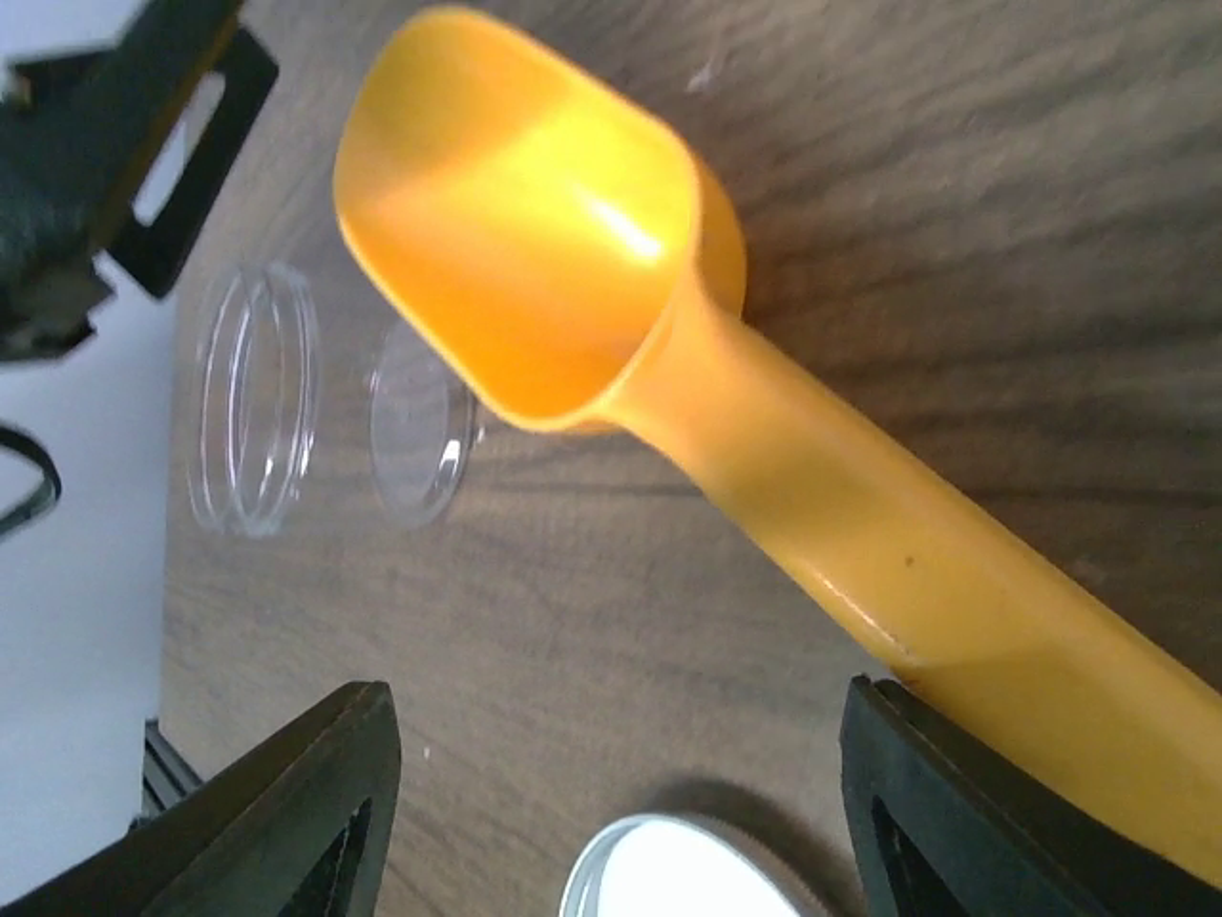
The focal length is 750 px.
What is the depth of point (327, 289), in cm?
33.2
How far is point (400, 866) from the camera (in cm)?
25.8
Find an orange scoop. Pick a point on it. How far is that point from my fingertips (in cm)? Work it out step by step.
Where the fingertips would meet: pixel (619, 727), depth ≈ 9.5 cm
Orange scoop: pixel (541, 228), depth ≈ 17.4 cm
Forward = object depth − fingertip depth = 17.4 − 9.5 = 7.9 cm
Right of the fingertips ≈ -1.7 cm
Down from the fingertips ≈ -8.8 cm
Distance = √(forward² + right² + down²) = √(7.9² + (-1.7)² + (-8.8)²) = 11.9 cm
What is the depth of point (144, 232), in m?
0.204
